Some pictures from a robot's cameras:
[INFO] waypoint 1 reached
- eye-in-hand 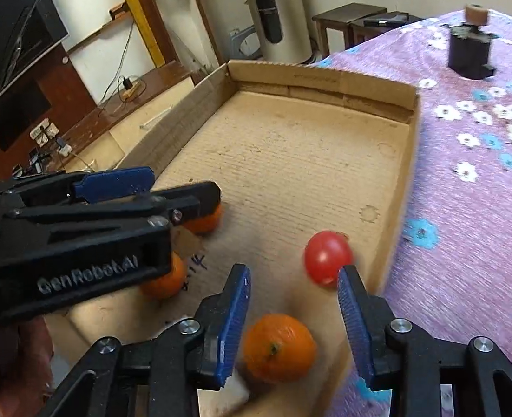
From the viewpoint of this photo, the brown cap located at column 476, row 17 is 19.7 centimetres away.
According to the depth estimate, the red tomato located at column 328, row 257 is 15.0 centimetres from the camera.
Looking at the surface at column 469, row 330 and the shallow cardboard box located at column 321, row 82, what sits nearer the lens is the surface at column 469, row 330.
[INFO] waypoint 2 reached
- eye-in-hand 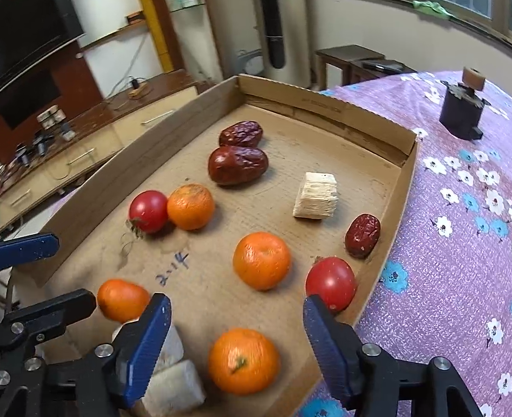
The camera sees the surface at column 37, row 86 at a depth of 122.1 centimetres.
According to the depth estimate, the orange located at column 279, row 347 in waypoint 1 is 12.2 centimetres from the camera.
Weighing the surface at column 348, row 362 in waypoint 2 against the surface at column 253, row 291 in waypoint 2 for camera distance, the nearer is the surface at column 348, row 362 in waypoint 2.
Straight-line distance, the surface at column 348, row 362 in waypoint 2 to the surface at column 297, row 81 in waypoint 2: 204.1 centimetres.
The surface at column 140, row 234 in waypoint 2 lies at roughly 18.7 centimetres from the camera.
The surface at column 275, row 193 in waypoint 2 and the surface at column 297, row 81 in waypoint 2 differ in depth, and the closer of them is the surface at column 275, row 193 in waypoint 2.
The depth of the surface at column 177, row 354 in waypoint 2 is 12.0 centimetres.
